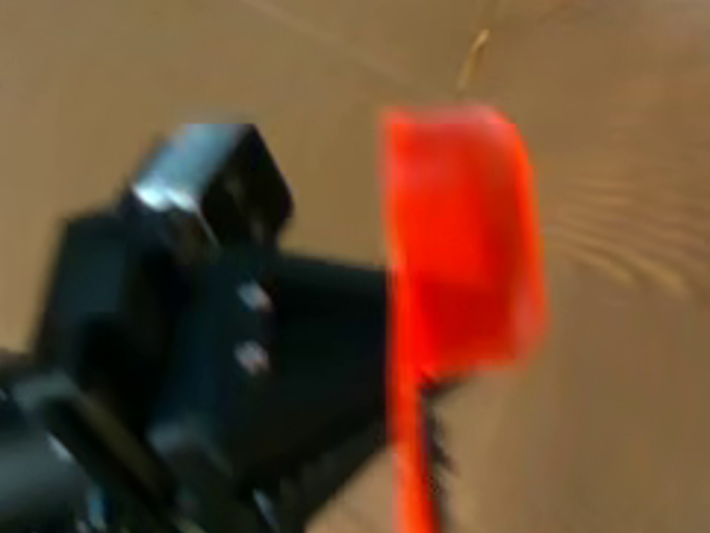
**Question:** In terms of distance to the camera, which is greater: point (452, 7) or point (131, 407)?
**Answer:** point (452, 7)

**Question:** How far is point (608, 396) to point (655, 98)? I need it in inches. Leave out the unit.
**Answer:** 8.3

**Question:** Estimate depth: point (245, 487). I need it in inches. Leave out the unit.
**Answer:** 9.3

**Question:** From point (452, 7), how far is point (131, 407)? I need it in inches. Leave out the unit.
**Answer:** 32.0

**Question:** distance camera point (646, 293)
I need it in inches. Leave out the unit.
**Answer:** 21.0

